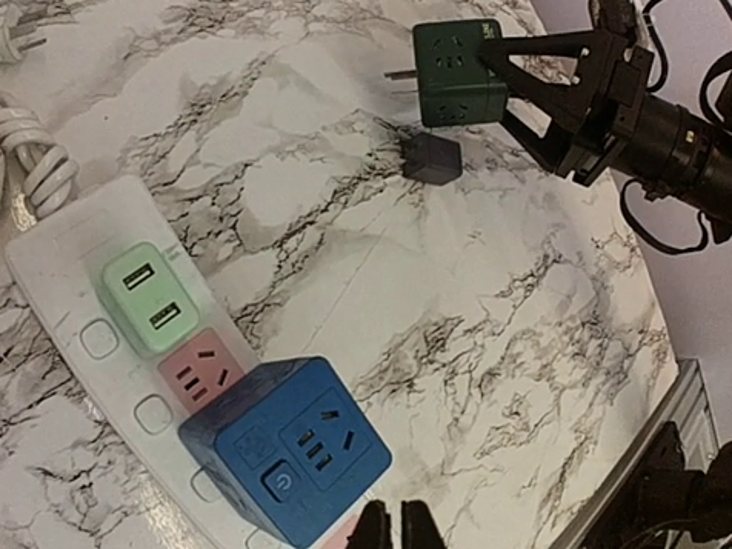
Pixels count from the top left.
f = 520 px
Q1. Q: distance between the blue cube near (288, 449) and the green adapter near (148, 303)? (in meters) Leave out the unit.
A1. 0.076

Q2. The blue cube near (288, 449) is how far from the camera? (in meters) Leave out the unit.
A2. 0.189

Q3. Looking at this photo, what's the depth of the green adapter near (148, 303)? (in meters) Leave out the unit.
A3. 0.186

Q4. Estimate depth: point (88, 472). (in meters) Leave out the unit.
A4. 0.221

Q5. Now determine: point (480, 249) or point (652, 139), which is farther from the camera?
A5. point (480, 249)

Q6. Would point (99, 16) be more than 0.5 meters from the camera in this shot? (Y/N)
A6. N

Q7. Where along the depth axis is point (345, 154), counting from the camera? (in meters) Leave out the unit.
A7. 0.342

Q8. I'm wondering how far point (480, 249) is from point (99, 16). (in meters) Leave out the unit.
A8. 0.316

